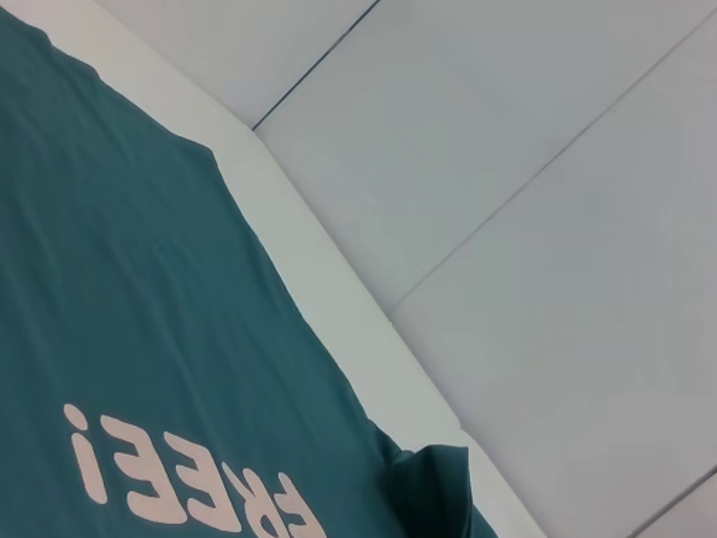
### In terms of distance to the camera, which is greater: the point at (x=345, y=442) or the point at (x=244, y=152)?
point at (x=244, y=152)

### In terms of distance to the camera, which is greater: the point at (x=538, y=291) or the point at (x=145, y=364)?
point at (x=538, y=291)

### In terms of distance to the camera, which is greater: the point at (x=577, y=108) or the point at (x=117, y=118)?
point at (x=577, y=108)

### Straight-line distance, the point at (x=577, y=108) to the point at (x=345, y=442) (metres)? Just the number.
0.595

